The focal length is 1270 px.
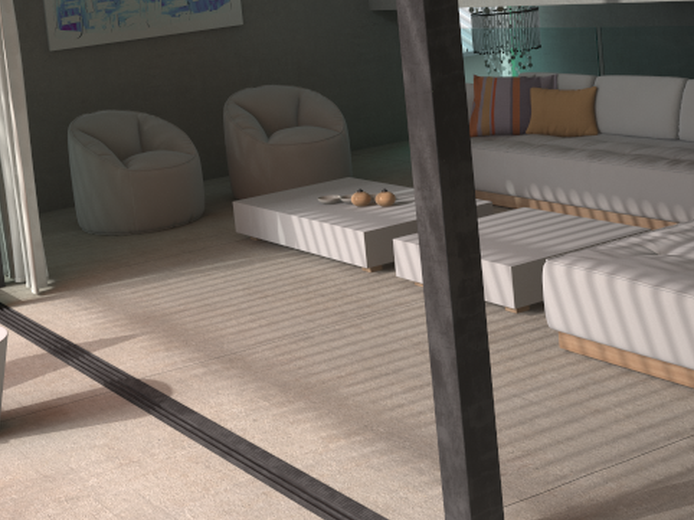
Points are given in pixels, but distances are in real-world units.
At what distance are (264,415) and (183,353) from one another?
0.96 metres

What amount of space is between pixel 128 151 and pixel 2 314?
7.58 feet

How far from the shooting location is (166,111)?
33.2ft

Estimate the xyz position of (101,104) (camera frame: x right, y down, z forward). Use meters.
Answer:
(-1.92, -1.20, 9.80)

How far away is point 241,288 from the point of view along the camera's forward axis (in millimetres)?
6994

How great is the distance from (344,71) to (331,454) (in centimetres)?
677

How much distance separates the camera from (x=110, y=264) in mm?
7810

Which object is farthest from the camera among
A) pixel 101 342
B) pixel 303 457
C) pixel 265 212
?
pixel 265 212

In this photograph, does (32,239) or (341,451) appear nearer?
(341,451)

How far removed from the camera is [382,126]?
37.3 feet

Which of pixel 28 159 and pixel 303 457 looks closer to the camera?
pixel 303 457

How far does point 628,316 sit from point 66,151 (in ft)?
18.6

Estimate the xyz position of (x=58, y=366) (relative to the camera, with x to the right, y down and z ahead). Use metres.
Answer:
(-1.35, 0.50, 5.97)

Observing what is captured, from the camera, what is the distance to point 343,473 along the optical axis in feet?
14.8

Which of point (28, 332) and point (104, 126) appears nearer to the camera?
point (28, 332)

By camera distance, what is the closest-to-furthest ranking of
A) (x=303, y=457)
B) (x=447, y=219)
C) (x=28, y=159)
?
(x=447, y=219)
(x=303, y=457)
(x=28, y=159)

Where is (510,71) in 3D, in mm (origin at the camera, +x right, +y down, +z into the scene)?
(1338, -1550, 10561)

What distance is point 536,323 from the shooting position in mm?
5993

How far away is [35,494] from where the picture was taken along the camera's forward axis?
4.56m

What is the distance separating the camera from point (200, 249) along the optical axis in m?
7.99

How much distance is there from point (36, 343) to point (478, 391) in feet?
10.4

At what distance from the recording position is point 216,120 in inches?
409

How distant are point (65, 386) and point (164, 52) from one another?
489 centimetres
